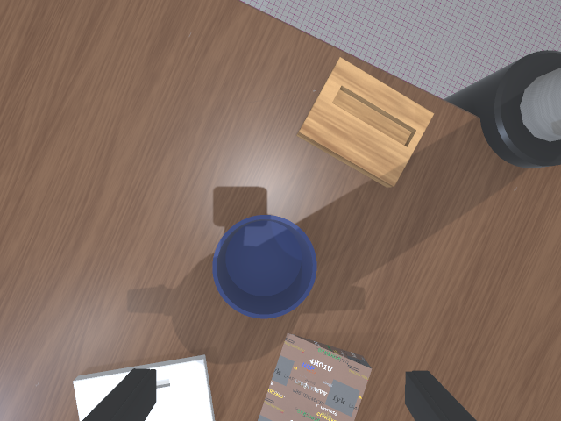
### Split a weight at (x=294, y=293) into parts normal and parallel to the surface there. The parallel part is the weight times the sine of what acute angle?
84°.

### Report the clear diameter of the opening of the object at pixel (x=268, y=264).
6.6 cm.

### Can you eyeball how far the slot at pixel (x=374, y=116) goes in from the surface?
0.8 cm.

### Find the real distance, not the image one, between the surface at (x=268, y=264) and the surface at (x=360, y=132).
12.3 cm.

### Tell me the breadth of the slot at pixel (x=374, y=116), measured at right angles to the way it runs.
1.5 cm.

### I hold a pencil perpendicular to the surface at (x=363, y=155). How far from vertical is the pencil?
0°.

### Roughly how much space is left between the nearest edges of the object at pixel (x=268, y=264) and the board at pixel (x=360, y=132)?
6.3 cm.

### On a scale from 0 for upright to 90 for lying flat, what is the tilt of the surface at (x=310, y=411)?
72°.

